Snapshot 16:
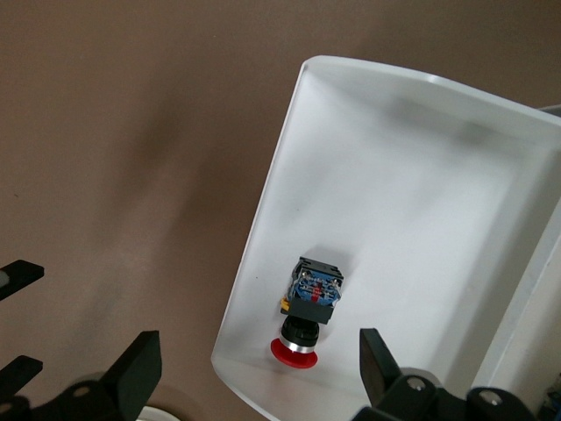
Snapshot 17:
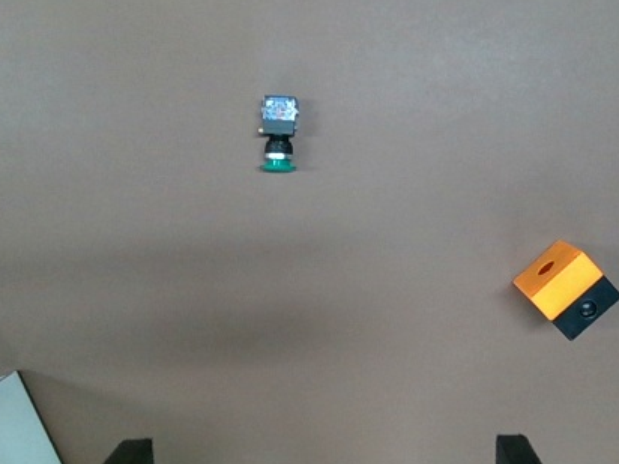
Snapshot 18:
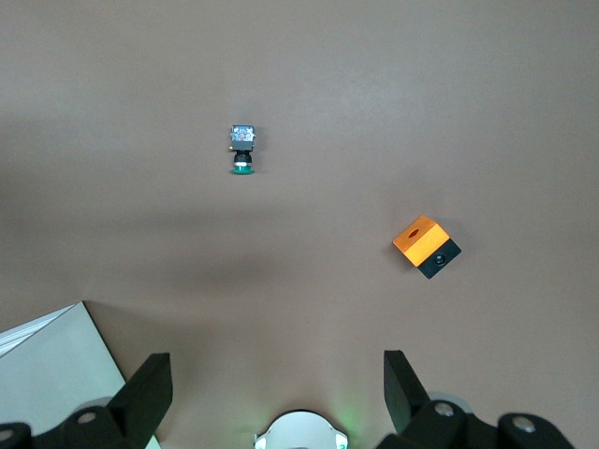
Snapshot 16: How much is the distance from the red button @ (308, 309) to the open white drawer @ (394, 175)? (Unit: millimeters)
123 mm.
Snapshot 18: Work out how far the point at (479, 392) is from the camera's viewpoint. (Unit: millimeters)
730 mm.
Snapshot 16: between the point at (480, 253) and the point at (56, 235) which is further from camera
The point at (56, 235).
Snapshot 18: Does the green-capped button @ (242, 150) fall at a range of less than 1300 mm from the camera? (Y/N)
Y.
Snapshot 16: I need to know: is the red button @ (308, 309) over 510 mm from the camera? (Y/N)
N.
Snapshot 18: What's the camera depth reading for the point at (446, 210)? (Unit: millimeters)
648 mm.
